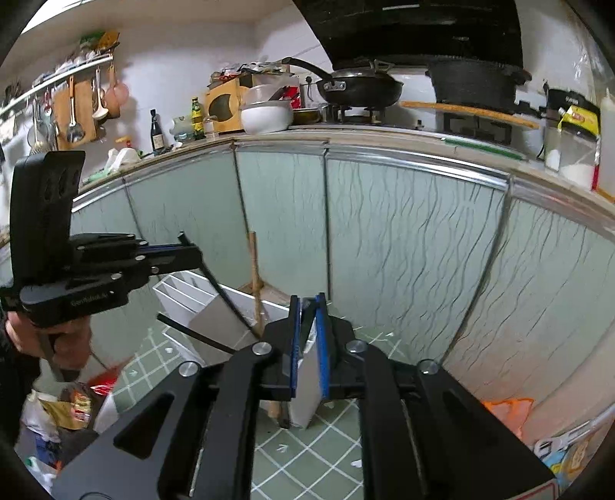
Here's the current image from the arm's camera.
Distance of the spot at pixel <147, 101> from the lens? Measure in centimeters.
88.3
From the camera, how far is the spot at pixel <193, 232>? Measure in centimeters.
84.1
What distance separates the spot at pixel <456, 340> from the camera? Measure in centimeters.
49.2
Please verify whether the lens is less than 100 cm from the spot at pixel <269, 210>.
Yep
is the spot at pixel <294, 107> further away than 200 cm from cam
Nope
